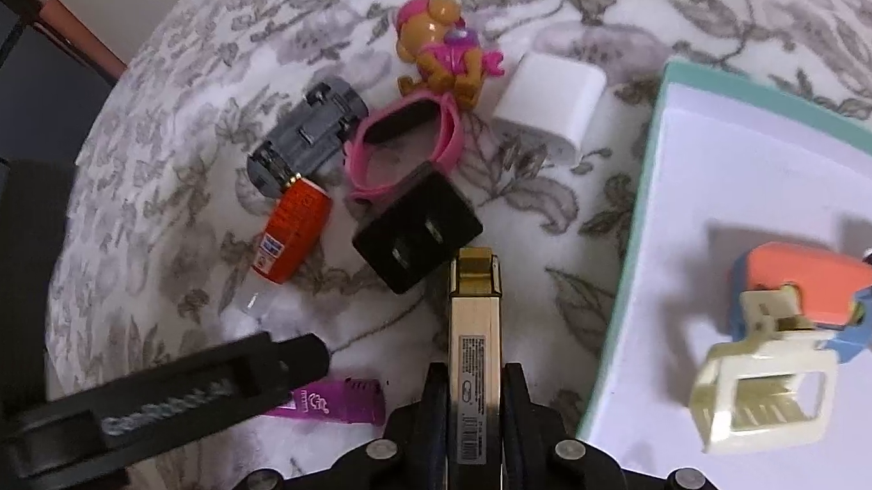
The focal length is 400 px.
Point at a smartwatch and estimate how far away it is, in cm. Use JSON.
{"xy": [421, 107], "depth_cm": 18.6}
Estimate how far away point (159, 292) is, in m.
0.23
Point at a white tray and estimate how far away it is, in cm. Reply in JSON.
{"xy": [745, 165], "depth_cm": 14.5}
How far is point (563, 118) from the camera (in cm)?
15.0
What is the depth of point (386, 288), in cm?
17.7
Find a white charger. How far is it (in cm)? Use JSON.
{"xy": [549, 102], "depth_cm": 15.3}
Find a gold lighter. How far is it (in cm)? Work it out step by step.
Position in the image: (475, 283)
Edge pixels: (450, 379), (499, 379)
Apparent size = 499 - 450 = 49 px
Real size ~ 1.4 cm
Distance from the camera = focal length * real size / apparent size = 400 * 1.4 / 49 = 11.4 cm
